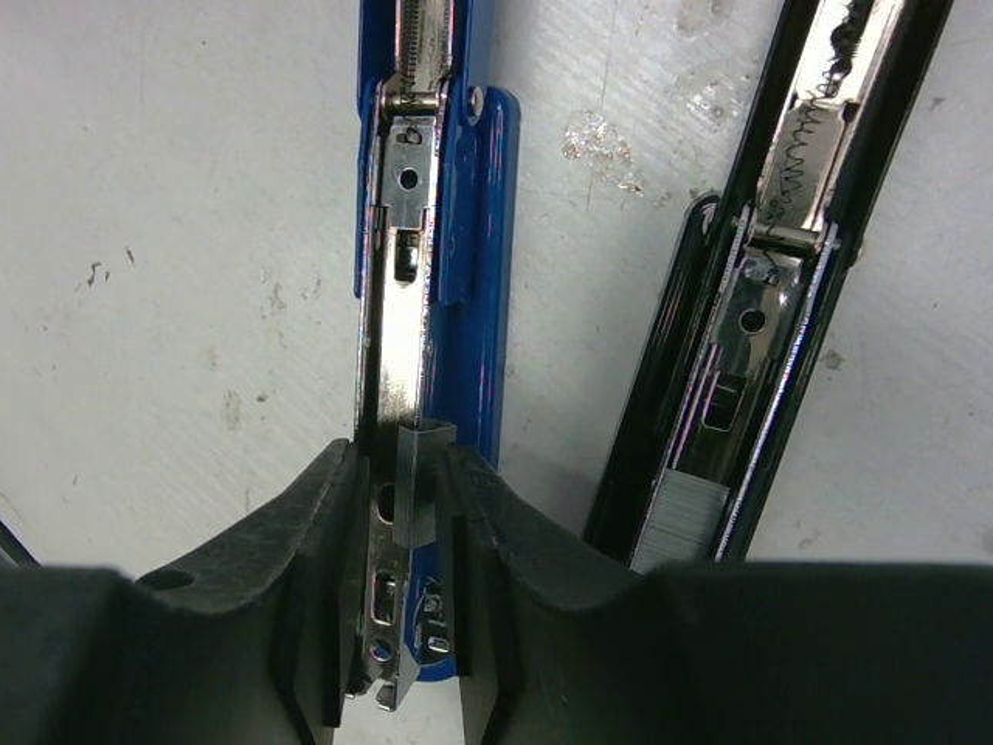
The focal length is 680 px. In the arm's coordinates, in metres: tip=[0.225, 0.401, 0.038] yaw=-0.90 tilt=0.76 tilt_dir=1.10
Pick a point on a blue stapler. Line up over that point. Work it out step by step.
Blue stapler: pixel (441, 123)
Where the gripper would land: (401, 453)
Offset right in the picture ~ 0.008 m
Offset up in the picture ~ 0.069 m
Picture right, in the arm's axes = (cos(yaw), sin(yaw)) = (cos(-0.90), sin(-0.90)) = (0.622, -0.783)
Picture up, in the arm's axes = (-sin(yaw), cos(yaw)) = (0.783, 0.622)
Move = offset right * picture right + offset up * picture up = 0.008 * (0.622, -0.783) + 0.069 * (0.783, 0.622) = (0.059, 0.037) m
Target = tip + move = (0.225, 0.401) + (0.059, 0.037) = (0.284, 0.438) m
Length of the move = sqrt(0.059**2 + 0.037**2) = 0.070 m
Lined up to begin with (within 0.02 m)? 0.070 >= 0.02, so no
